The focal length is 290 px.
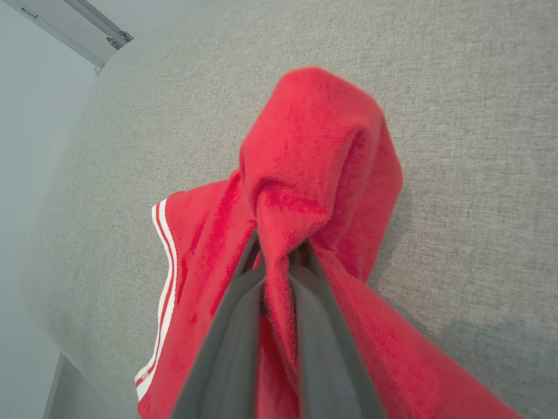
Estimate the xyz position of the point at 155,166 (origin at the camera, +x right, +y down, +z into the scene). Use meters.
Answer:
(-0.126, -0.044, 0.286)

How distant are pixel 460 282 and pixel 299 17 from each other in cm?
24.8

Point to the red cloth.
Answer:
(315, 175)

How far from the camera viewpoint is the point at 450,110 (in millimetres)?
160

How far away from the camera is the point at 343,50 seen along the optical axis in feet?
0.698

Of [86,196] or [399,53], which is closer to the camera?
[399,53]

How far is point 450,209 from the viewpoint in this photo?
14.6cm

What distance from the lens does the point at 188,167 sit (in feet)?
0.851

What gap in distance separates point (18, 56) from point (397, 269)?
100.1 centimetres

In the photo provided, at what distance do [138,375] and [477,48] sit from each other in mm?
332

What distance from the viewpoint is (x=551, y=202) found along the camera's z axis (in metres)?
0.127

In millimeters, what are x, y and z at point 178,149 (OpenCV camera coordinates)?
(-98, -59, 275)

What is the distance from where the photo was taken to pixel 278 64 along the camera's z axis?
0.243 m

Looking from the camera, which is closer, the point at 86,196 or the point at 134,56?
the point at 86,196

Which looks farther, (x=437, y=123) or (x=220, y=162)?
(x=220, y=162)

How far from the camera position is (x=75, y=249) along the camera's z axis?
0.331 m

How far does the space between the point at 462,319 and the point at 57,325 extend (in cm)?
40.6

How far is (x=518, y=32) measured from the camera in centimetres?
15.7
